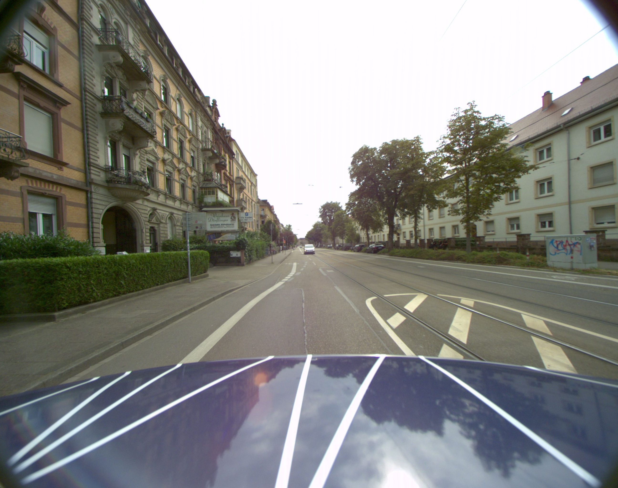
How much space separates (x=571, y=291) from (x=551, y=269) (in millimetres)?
5239

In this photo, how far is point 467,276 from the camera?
940 centimetres

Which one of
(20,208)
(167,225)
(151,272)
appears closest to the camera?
(151,272)

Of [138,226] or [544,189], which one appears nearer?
[138,226]

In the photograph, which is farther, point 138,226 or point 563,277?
point 138,226

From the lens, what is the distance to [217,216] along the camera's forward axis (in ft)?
56.4

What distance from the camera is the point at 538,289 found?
668 cm

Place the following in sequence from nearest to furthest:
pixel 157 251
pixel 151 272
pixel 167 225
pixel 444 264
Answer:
pixel 151 272 < pixel 444 264 < pixel 157 251 < pixel 167 225

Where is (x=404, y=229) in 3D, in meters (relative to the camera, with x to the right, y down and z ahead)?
(19.29, -3.54, 44.57)

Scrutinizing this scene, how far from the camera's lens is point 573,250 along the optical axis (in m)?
9.36

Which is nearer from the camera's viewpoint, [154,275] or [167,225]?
[154,275]

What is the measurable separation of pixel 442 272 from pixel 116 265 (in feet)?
42.6

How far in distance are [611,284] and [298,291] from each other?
10052 mm

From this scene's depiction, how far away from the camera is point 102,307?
5.58 m

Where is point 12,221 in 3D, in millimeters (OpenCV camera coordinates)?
(-10904, -928, 7943)

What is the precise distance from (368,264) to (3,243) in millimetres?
16865

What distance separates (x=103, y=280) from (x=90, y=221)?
8121 mm

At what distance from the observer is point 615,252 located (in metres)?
10.7

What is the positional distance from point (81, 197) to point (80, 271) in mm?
8642

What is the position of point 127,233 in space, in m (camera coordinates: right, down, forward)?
(-11.96, -0.83, 14.23)

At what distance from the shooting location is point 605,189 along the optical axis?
1518 cm

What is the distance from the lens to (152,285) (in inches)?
286

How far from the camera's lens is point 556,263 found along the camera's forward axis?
9.99 m
